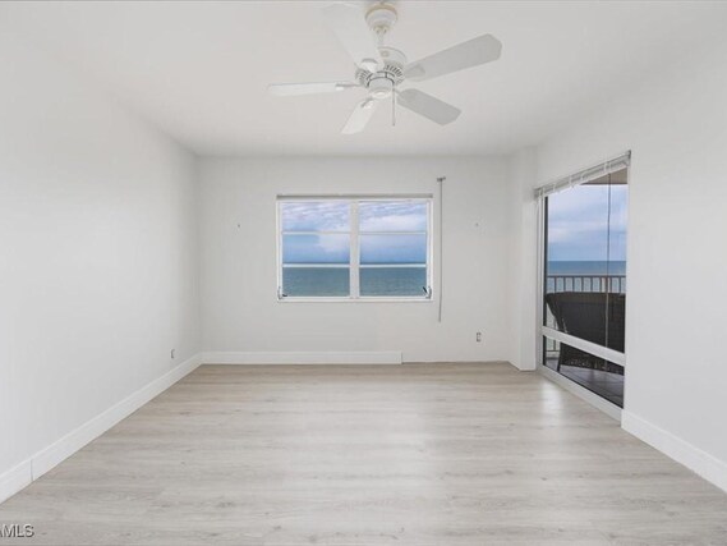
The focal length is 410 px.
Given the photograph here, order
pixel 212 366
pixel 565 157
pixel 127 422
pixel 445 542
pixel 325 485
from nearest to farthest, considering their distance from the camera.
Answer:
1. pixel 445 542
2. pixel 325 485
3. pixel 127 422
4. pixel 565 157
5. pixel 212 366

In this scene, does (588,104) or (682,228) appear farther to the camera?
(588,104)

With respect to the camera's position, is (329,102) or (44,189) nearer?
(44,189)

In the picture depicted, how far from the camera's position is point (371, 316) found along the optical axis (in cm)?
498

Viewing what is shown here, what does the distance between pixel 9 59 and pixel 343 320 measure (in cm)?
370

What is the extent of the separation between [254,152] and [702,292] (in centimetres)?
418

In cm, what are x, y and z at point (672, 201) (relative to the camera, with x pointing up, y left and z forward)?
(45, -195, 264)

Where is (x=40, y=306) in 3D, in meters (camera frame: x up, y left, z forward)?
(-0.19, 1.87, 2.33)

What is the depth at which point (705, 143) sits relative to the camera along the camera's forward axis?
239 cm

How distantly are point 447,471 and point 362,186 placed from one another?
3360 millimetres

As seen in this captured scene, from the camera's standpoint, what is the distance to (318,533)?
187 cm

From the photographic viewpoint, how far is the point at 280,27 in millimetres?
2187

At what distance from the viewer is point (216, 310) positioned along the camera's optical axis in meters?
4.92

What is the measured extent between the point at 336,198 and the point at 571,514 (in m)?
3.83

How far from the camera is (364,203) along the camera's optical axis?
5005mm

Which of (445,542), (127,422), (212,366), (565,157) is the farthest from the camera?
(212,366)

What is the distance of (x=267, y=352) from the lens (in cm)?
495

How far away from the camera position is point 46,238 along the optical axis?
2.39 metres

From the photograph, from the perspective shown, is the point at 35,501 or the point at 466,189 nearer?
the point at 35,501

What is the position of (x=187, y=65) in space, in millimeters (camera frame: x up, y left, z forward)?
(1313, 1120, 2577)

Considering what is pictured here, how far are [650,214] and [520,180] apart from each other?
1925mm

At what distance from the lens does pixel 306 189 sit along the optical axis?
4895mm

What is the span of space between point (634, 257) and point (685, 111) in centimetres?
98
